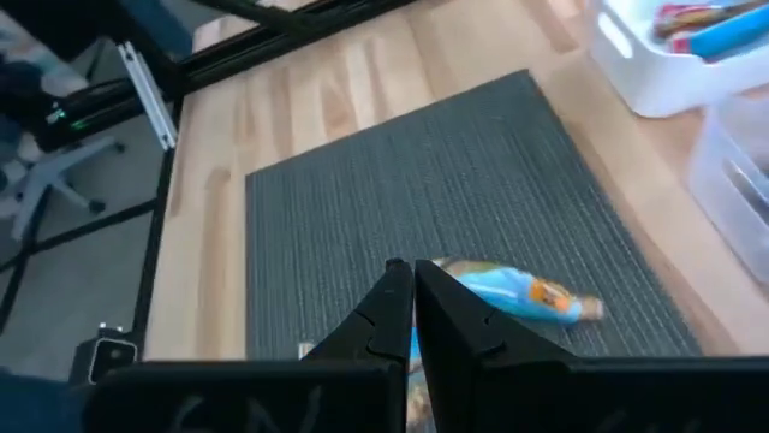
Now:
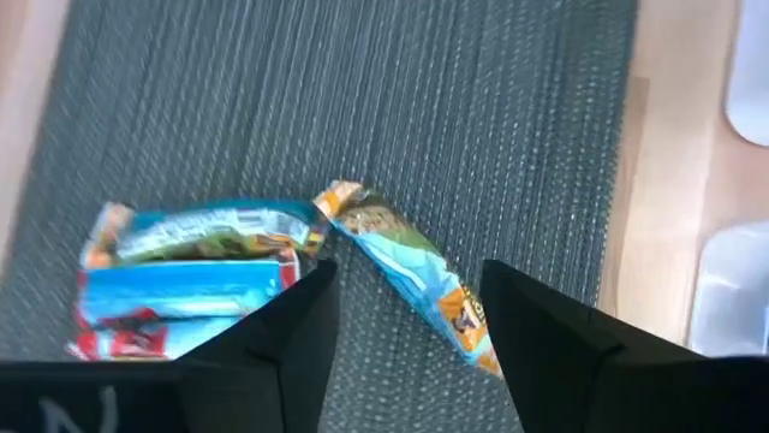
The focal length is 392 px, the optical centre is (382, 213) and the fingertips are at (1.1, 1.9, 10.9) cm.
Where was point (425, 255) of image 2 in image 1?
[502, 272]
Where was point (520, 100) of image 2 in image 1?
[510, 170]
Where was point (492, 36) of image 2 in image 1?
[475, 151]
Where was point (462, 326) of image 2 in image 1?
[553, 300]
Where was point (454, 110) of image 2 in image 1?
[475, 194]
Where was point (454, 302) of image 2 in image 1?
[538, 289]
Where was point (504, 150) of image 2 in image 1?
[517, 199]
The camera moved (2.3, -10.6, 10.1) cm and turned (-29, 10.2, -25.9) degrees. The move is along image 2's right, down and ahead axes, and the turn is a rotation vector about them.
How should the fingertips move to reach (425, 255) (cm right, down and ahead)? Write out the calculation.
In image 1: (502, 272)
Lens distortion: small
With the camera's turn undone = (502, 272) rotated by (29, -10.2, 25.9) degrees = (440, 107)
Shift in y = 107 - 255 = -148 px
Pixels from centre = 107 - 213 = -106 px
Depth = (focal length * move down - pixels from centre * move ahead) / shift = (392 * (-10.6) - (-106) * 10.1) / (-148) = (-4155.2 - (-1070.6)) / (-148) = -3084.6 / (-148) = 20.8 cm
Right of the camera = (x - centre x) * depth / focal length = (425 - 382) * 20.8 / 392 = 2.3 cm
Down from the camera = (y - centre y) * depth / focal length = (255 - 213) * 20.8 / 392 = 2.2 cm
Offset = (right, down, depth) - fingertips = (2.3, 2.2, 20.8) - (1.1, 1.9, 10.9) = (1.2, 0.3, 9.9) cm
Between the fingers? no
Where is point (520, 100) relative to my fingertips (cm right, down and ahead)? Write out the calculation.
In image 1: (510, 170)
Lens distortion: small
With the camera's turn undone = (510, 170) rotated by (29, -10.2, 25.9) degrees = (506, 10)
Shift in y = 10 - 100 = -90 px
Pixels from centre = 10 - 213 = -203 px
Depth = (focal length * move down - pixels from centre * move ahead) / shift = (392 * (-10.6) - (-203) * 10.1) / (-90) = (-4155.2 - (-2050.3)) / (-90) = -2104.9 / (-90) = 23.4 cm
Right of the camera = (x - centre x) * depth / focal length = (520 - 382) * 23.4 / 392 = 8.2 cm
Down from the camera = (y - centre y) * depth / focal length = (100 - 213) * 23.4 / 392 = -6.7 cm
Offset = (right, down, depth) - fingertips = (8.2, -6.7, 23.4) - (1.1, 1.9, 10.9) = (7.1, -8.6, 12.5) cm
Between the fingers? no
